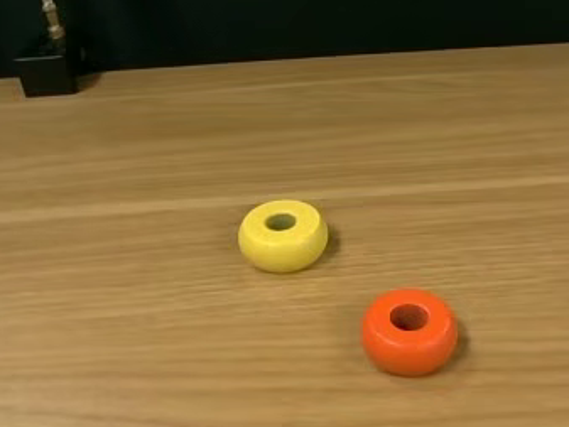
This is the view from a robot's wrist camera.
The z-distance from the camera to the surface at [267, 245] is 0.348 m.
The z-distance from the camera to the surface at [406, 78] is 0.555 m.
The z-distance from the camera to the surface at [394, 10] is 0.691 m.
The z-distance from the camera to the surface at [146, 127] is 0.518 m.
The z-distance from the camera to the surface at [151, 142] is 0.495 m.
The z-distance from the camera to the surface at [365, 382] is 0.288 m.
